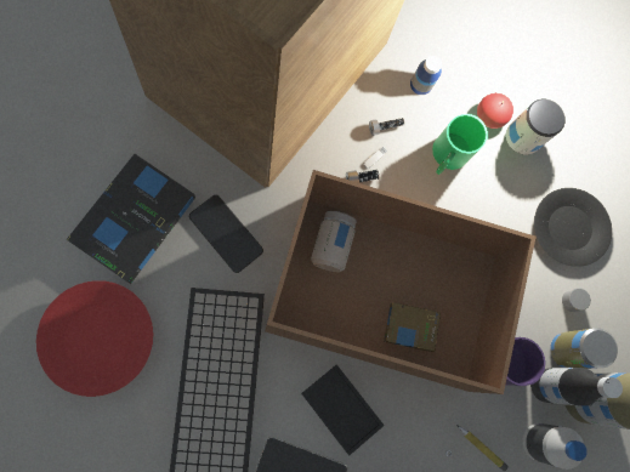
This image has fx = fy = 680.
real distance the plate at x=94, y=339 to the bolt at x=384, y=125:
0.65 m
the keyboard at x=215, y=401 camera depth:
1.16 m
camera depth of the plate at x=94, y=339:
1.18 m
real distance the can at x=535, y=126 to the keyboard at x=215, y=401:
0.74 m
Euclidean distance the spot at pixel x=478, y=256 to the spot at pixel x=35, y=225:
0.81 m
